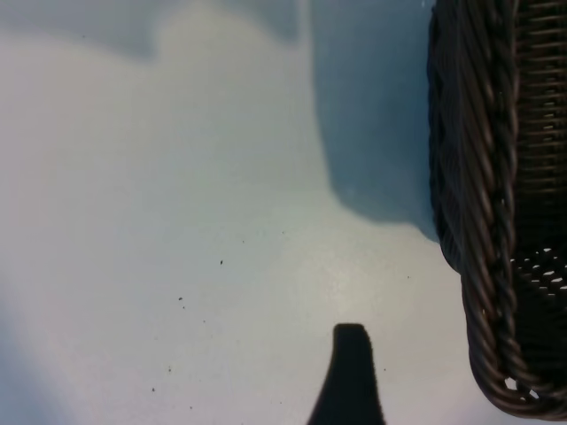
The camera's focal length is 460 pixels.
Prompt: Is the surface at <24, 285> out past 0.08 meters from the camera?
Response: Yes

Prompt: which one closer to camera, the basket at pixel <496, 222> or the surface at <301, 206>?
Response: The basket at pixel <496, 222>

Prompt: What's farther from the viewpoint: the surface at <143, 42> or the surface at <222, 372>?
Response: The surface at <222, 372>

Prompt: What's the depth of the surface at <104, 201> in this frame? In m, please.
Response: 0.173 meters

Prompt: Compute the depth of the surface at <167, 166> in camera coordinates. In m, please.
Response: 0.175 meters

